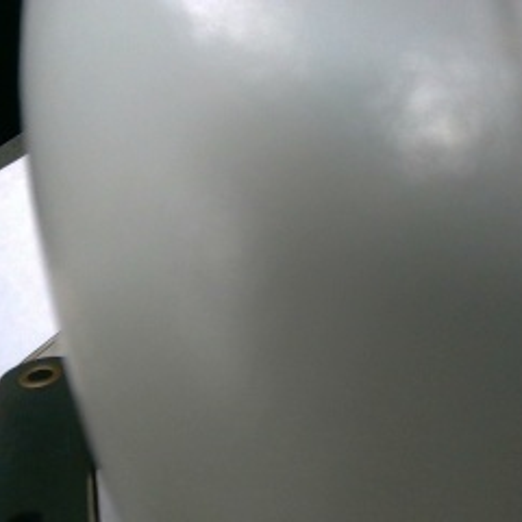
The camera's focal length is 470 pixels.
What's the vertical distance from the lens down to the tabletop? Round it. About 0.29 m
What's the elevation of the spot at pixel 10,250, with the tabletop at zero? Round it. About 0.00 m
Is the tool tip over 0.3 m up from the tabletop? No
